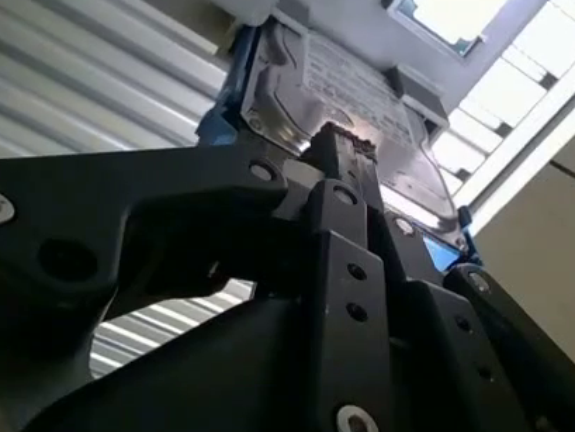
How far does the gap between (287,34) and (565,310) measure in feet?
4.977

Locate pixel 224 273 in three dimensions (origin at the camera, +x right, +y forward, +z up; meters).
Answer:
(-0.012, 0.111, -0.011)

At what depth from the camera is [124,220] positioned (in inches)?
3.33

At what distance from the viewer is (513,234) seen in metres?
1.363

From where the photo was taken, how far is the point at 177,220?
9.8 centimetres

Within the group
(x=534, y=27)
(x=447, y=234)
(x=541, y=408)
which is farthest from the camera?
(x=534, y=27)

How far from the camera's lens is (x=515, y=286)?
1473 millimetres

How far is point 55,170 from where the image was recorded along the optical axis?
86 mm

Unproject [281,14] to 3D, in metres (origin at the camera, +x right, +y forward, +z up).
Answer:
(-0.003, 0.263, 0.097)

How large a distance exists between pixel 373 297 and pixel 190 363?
1.25 inches

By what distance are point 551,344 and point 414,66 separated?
0.771ft

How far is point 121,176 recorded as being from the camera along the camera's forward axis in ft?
0.302

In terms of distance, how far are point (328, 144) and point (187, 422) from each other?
3.84 inches

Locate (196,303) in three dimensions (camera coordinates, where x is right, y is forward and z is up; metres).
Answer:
(-0.070, 0.442, -0.067)

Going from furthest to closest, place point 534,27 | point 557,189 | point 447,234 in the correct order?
1. point 557,189
2. point 534,27
3. point 447,234

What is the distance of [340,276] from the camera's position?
9.2 cm

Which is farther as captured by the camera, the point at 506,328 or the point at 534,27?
the point at 534,27

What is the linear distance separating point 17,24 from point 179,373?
0.308 meters

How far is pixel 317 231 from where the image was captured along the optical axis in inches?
4.10

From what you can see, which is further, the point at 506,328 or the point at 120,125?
the point at 120,125

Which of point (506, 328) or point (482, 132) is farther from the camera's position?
point (482, 132)

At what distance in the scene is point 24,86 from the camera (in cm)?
33.8

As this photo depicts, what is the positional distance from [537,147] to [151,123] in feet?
0.811
